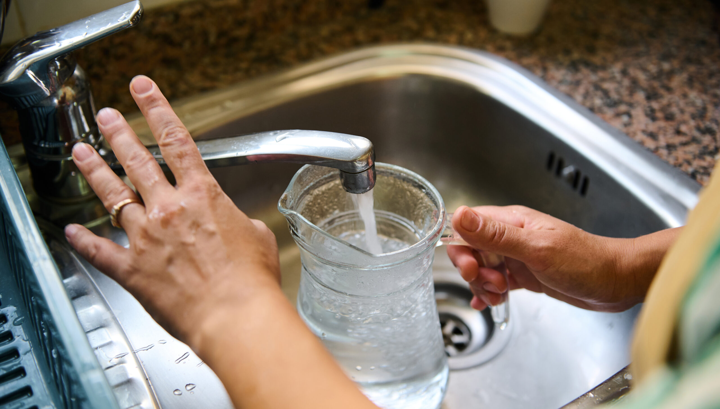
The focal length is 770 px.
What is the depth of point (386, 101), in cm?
85.5
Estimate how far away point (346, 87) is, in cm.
82.8
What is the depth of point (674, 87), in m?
0.83
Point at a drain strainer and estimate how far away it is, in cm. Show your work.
Position in the image: (467, 325)
Opposite edges: (439, 273), (486, 361)
Size in pixels = sqrt((486 - 439)^2 + (361 - 273)^2) = 100 px
Real size: about 10.0 cm
Depth = focal length * real size / size in pixels = 770 * 10.0 / 100 = 77.0 cm
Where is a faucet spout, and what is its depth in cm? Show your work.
Position in the image: (289, 151)
Opposite edges: (106, 158), (373, 158)
Size in pixels = 373 - 106 = 267 px
Real size: about 18.0 cm
Depth = focal length * real size / size in pixels = 770 * 18.0 / 267 = 51.9 cm
